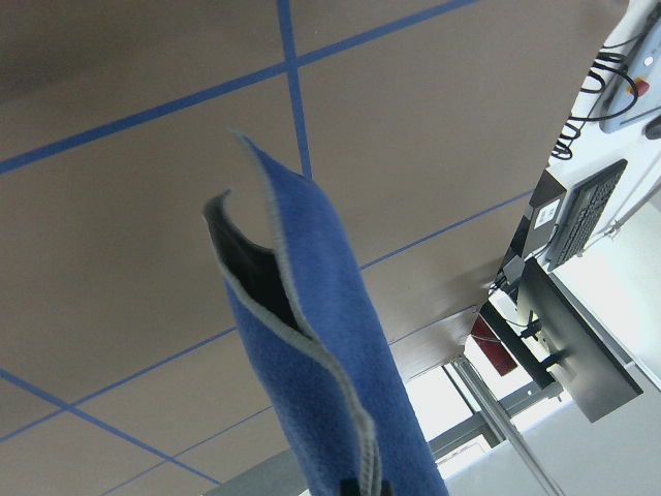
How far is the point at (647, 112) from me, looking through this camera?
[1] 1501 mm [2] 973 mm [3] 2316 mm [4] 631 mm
[2]
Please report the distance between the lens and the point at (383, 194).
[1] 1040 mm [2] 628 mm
[2]
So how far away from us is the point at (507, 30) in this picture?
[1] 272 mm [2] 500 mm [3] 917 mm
[2]
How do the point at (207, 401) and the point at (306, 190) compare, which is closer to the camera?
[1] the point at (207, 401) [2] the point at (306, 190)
[2]
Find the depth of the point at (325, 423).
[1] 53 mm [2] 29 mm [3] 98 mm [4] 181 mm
[4]
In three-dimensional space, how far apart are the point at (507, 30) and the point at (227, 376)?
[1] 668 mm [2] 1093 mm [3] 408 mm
[1]
